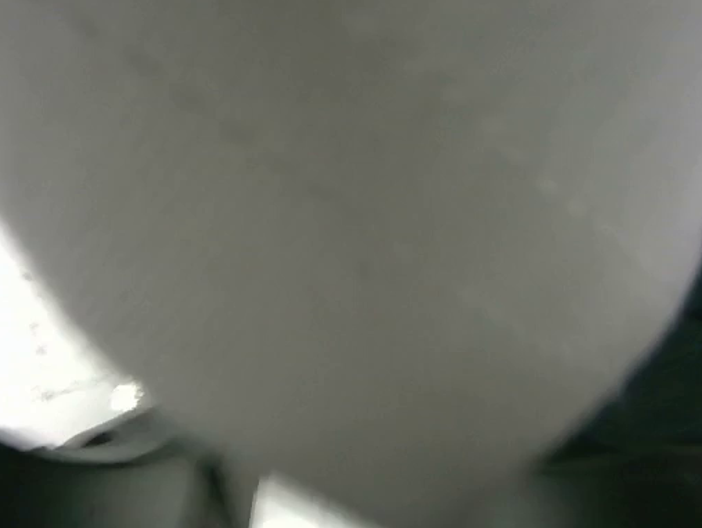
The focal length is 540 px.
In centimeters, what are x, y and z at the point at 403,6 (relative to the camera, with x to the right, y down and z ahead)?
(1.3, -6.4, 13.5)

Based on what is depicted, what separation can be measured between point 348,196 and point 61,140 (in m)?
0.075

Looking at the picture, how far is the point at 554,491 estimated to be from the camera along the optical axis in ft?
0.129

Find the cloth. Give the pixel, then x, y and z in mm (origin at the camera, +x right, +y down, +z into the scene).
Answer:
(345, 208), at (-2, -16, 153)

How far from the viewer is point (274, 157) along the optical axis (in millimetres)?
145

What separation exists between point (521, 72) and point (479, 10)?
0.077 ft

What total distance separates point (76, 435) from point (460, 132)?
19.0 centimetres

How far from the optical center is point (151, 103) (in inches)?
5.19

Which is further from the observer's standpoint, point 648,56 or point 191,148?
point 648,56

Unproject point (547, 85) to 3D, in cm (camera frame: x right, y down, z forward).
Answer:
(5.8, -5.3, 16.1)

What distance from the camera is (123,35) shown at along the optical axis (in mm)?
122

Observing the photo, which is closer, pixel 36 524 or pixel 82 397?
pixel 36 524

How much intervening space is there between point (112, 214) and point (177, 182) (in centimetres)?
2.1

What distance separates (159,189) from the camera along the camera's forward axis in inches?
5.64

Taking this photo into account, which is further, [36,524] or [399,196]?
[399,196]

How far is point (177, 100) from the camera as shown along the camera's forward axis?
13.3 centimetres

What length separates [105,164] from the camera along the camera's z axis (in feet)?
0.453

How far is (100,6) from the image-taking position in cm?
11.7
